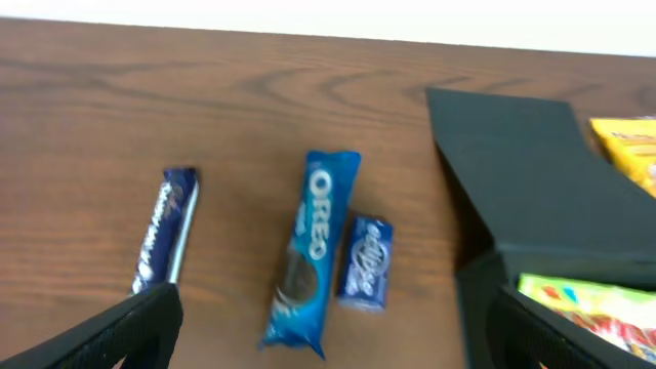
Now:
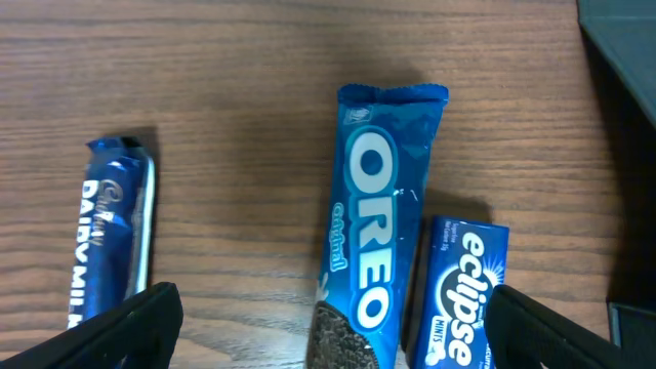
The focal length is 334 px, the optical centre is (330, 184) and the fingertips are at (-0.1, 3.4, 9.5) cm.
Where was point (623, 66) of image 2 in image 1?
[451, 159]
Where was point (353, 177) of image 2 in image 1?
[311, 190]
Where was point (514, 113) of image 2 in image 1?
[399, 175]
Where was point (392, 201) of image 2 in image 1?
[330, 200]
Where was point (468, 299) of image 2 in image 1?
[372, 260]
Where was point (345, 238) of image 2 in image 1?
[305, 217]
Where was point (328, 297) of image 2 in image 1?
[294, 247]
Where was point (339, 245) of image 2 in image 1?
[302, 221]
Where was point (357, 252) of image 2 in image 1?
[310, 224]
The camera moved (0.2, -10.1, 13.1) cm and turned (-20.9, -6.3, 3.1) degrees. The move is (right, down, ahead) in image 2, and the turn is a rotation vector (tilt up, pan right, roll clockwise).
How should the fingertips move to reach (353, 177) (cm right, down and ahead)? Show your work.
Match in image 1: (311, 190)
Lens distortion: small
Corrected for the turn = (311, 190) rotated by (20.9, 6.3, -3.1) degrees = (345, 63)
Shift in y = 63 - 177 = -114 px
Pixels from centre = 63 - 184 = -121 px
Depth = (focal length × move down - pixels from centre × move ahead) / shift = (334 × (-10.1) - (-121) × 13.1) / (-114) = (-3373.4 - (-1585.1)) / (-114) = -1788.3 / (-114) = 15.7 cm
Right of the camera = (x - centre x) × depth / focal length = (353 - 330) × 15.7 / 334 = 1.1 cm
Down from the camera = (y - centre y) × depth / focal length = (177 - 184) × 15.7 / 334 = -0.3 cm
Offset = (right, down, depth) - fingertips = (1.1, -0.3, 15.7) - (-0.1, 3.4, 9.5) = (1.2, -3.7, 6.2) cm
Between the fingers? no
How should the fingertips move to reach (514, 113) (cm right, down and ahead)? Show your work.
Match in image 1: (399, 175)
Lens distortion: small
Corrected for the turn = (399, 175) rotated by (20.9, 6.3, -3.1) degrees = (442, 38)
Shift in y = 38 - 113 = -75 px
Pixels from centre = 38 - 184 = -146 px
Depth = (focal length × move down - pixels from centre × move ahead) / shift = (334 × (-10.1) - (-146) × 13.1) / (-75) = (-3373.4 - (-1912.6)) / (-75) = -1460.8 / (-75) = 19.5 cm
Right of the camera = (x - centre x) × depth / focal length = (514 - 330) × 19.5 / 334 = 10.7 cm
Down from the camera = (y - centre y) × depth / focal length = (113 - 184) × 19.5 / 334 = -4.1 cm
Offset = (right, down, depth) - fingertips = (10.7, -4.1, 19.5) - (-0.1, 3.4, 9.5) = (10.8, -7.5, 10.0) cm
Between the fingers? no
